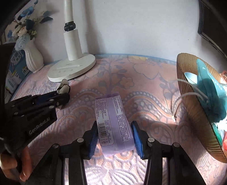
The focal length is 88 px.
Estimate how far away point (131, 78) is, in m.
0.184
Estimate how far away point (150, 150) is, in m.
0.063
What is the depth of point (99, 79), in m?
0.186
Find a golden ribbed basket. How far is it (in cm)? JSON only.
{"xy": [188, 99], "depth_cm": 8.0}
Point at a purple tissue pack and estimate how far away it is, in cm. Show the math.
Pixel: (113, 122)
Endpoints: (97, 128), (127, 120)
Size in pixels = sqrt((127 - 97)^2 + (128 - 120)^2) = 31 px
Real size: about 3.7 cm
Distance = focal length * real size / size in pixels = 88 * 3.7 / 31 = 10.5 cm
